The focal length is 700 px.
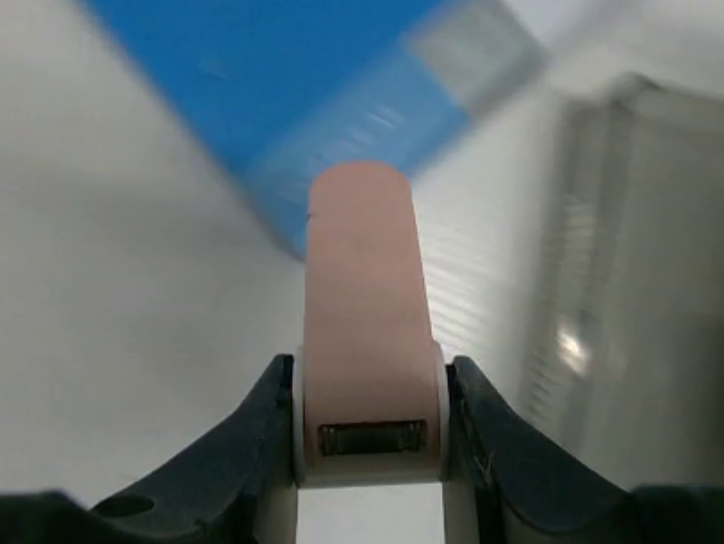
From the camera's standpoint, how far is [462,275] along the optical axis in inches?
11.60

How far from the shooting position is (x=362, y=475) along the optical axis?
0.119m

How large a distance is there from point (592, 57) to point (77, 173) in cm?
21.9

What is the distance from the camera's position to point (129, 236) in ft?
0.913

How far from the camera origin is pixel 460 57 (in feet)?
0.889

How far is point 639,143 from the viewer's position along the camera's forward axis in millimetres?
301

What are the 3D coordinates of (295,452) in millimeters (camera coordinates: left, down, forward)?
(10, 26, 102)

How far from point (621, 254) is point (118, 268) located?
0.210 meters

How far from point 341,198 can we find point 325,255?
1.7cm

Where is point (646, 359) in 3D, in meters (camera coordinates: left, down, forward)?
(-0.125, 0.038, 0.305)

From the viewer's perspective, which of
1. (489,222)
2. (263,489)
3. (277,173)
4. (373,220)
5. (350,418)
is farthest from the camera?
(489,222)

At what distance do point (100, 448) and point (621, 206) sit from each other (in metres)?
0.239

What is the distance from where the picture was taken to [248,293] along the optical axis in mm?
285

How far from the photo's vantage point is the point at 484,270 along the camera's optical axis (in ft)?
0.970

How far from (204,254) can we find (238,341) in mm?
38

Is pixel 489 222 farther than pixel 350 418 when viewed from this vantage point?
Yes

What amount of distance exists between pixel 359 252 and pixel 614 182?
202 millimetres

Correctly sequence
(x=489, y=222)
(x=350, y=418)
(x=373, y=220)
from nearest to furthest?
(x=350, y=418) < (x=373, y=220) < (x=489, y=222)

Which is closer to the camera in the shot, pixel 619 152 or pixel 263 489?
pixel 263 489

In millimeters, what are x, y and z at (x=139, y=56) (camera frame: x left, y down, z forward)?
(84, -82, 266)

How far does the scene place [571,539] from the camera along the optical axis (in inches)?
1.66

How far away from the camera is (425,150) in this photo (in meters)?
0.271

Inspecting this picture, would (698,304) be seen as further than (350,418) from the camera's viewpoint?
Yes
